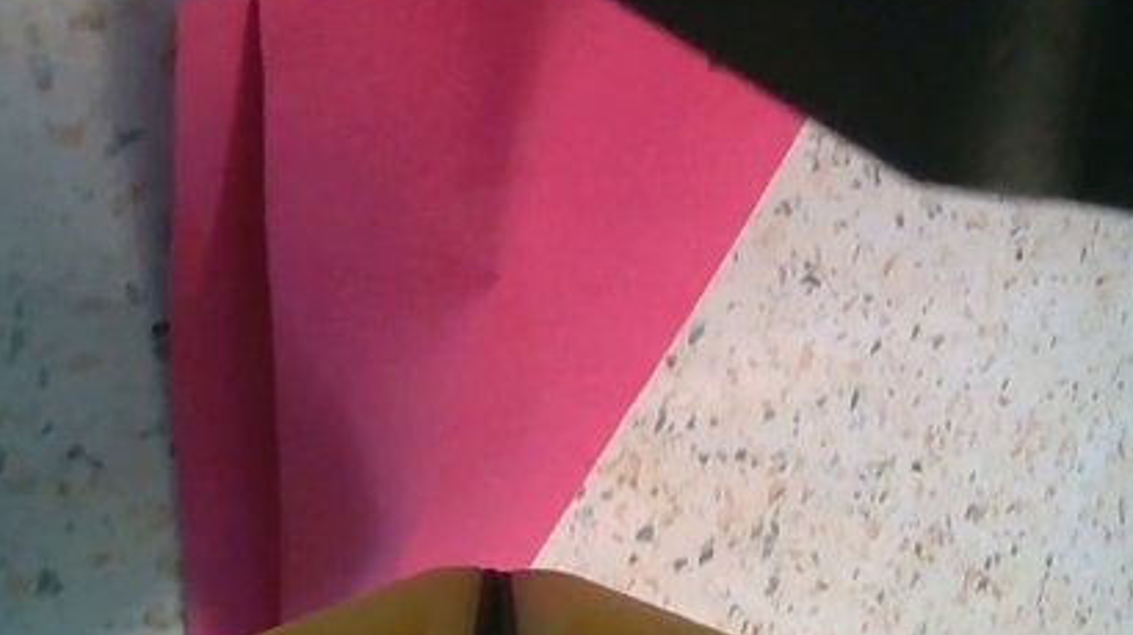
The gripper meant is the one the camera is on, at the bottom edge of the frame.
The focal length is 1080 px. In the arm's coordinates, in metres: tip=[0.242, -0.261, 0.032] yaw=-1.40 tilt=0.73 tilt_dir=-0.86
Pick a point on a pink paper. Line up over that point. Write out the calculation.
Pink paper: at (432, 258)
Going straight down, the gripper lands at: (370, 537)
Offset right in the image ≈ 0.007 m
Offset up in the image ≈ 0.028 m
Image right, in the arm's axes = (cos(yaw), sin(yaw)) = (cos(-1.40), sin(-1.40)) = (0.170, -0.985)
Image up, in the arm's axes = (-sin(yaw), cos(yaw)) = (0.985, 0.170)
Move = offset right × image right + offset up × image up = 0.007 × (0.170, -0.985) + 0.028 × (0.985, 0.170) = (0.029, -0.002) m
Goal = tip + move = (0.242, -0.261) + (0.029, -0.002) = (0.271, -0.263) m
Length of the move = √(0.029² + (-0.002)²) = 0.029 m
Already lined up (within 0.02 m)? 0.029 ≥ 0.02, so no
